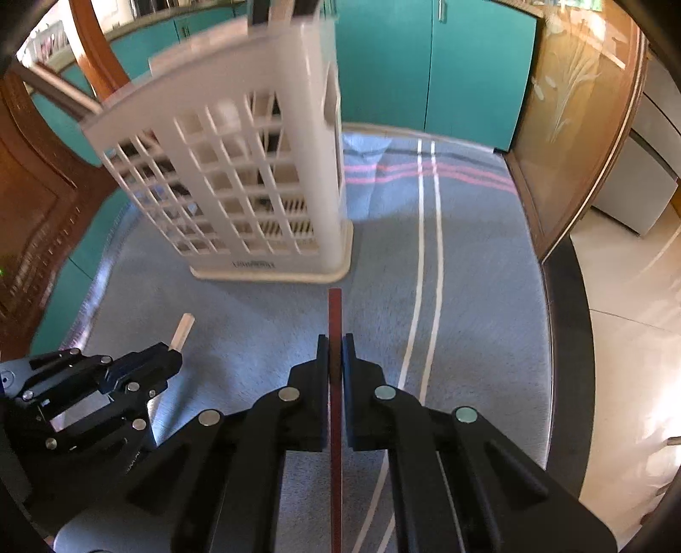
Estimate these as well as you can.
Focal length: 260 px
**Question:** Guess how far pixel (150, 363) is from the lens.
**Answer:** Roughly 4.3 in.

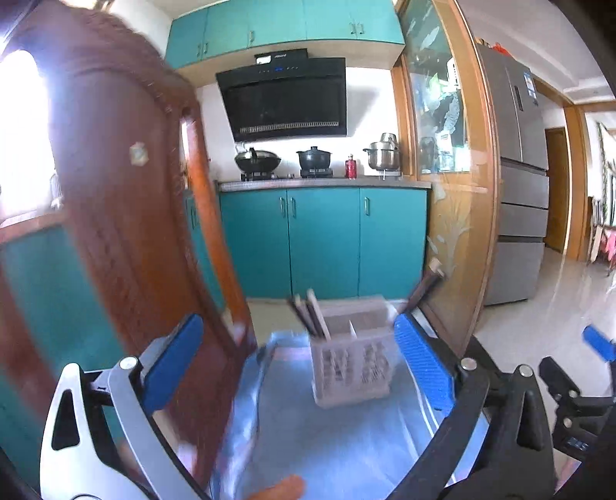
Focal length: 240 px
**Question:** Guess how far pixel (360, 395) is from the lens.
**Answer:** Roughly 13.4 in.

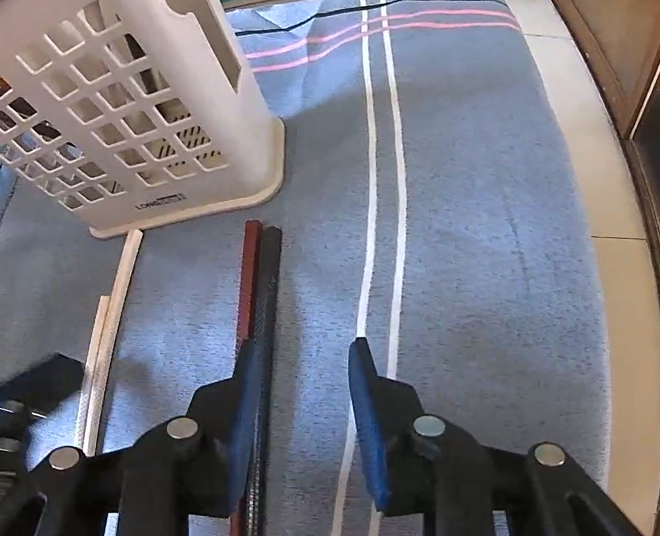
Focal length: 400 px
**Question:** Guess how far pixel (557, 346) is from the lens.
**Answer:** Roughly 5.1 in.

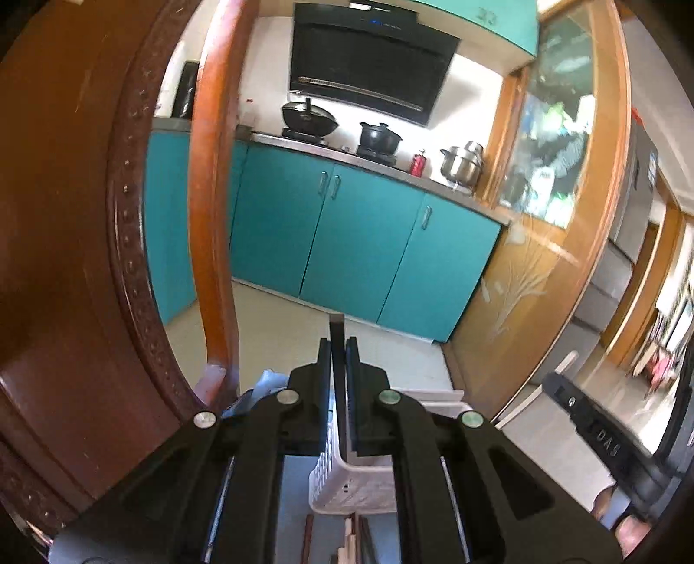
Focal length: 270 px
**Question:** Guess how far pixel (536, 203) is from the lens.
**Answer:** Roughly 34.7 in.

